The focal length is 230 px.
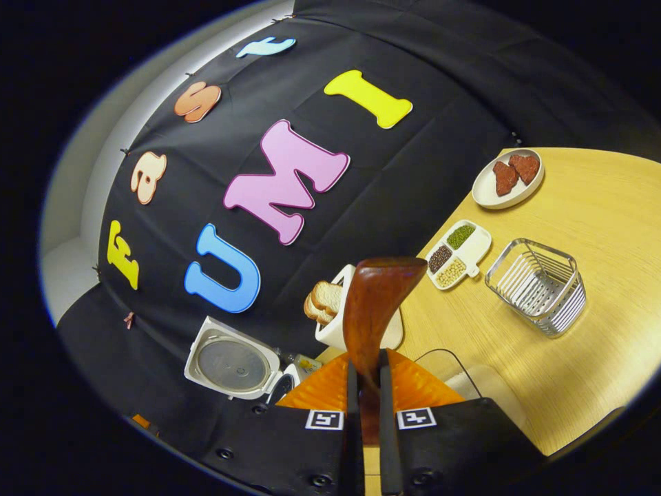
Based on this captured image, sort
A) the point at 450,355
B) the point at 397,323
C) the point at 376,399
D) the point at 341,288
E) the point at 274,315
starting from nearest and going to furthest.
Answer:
the point at 376,399 → the point at 450,355 → the point at 397,323 → the point at 341,288 → the point at 274,315

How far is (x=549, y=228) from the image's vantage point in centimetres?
21.9

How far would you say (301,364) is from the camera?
57.8 cm

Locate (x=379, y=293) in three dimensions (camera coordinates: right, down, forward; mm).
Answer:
(20, 22, 91)

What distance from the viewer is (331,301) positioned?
428 millimetres

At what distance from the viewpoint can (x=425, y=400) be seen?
0.221 ft

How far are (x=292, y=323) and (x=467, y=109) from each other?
111.6 centimetres

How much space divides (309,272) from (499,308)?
0.577 metres

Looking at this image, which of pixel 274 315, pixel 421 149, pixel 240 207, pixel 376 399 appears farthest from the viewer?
pixel 274 315

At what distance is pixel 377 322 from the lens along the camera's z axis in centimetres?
9.6

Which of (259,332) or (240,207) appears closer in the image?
(240,207)

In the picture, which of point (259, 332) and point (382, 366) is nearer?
point (382, 366)

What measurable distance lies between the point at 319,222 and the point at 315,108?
1.400 ft

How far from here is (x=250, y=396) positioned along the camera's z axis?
1.513 feet

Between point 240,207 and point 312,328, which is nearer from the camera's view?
point 240,207

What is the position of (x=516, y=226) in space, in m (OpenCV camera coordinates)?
(0.335, -0.047, 0.297)

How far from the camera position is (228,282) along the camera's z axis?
0.761m

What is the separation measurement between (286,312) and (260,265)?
0.720 feet

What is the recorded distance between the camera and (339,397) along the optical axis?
79mm

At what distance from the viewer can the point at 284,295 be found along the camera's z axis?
0.760m

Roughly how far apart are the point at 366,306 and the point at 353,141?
64.4 cm

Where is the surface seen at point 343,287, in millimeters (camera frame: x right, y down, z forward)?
(27, 94, 460)

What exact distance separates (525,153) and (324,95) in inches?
24.19
